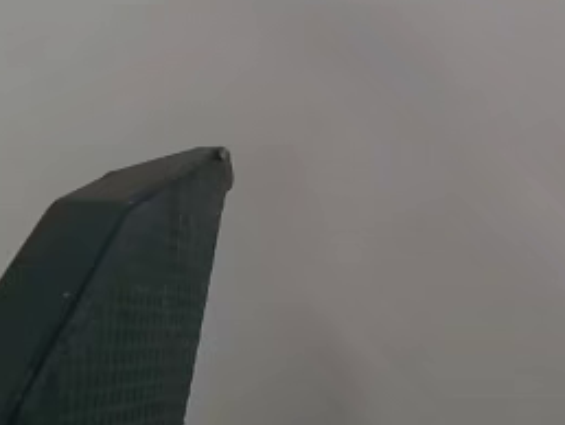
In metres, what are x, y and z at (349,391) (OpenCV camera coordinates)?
(0.011, 0.027, 0.136)

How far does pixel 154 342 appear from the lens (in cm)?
8.3

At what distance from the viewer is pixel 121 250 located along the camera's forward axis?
75mm

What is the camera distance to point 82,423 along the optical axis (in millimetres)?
70

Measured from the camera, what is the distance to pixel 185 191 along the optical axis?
0.297 feet

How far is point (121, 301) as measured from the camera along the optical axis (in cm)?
7.5

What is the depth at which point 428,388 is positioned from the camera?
141mm

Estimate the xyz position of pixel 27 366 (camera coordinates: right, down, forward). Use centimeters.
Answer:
(-1.7, 1.0, 6.5)

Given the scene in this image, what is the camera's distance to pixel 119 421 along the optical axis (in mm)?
76

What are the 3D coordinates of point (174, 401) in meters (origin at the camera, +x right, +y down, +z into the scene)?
(-0.010, 0.018, 0.089)

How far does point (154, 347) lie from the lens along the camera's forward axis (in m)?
0.08

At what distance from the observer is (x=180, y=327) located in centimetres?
9.0
